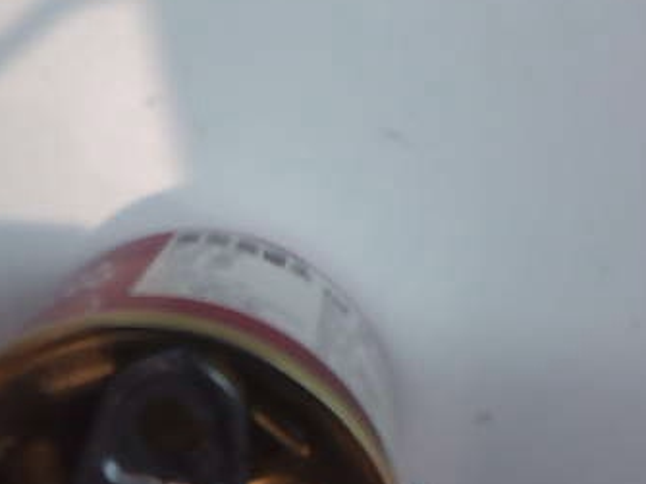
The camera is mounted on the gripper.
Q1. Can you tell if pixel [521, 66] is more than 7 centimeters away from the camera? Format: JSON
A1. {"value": true}

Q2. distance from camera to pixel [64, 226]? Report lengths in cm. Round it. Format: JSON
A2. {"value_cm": 12}

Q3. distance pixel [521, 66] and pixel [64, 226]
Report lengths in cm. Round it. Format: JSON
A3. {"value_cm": 7}

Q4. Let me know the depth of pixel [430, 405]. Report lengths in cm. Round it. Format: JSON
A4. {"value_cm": 13}

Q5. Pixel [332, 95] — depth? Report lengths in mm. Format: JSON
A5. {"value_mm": 117}

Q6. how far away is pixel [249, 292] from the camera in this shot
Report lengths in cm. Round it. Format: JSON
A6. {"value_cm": 10}

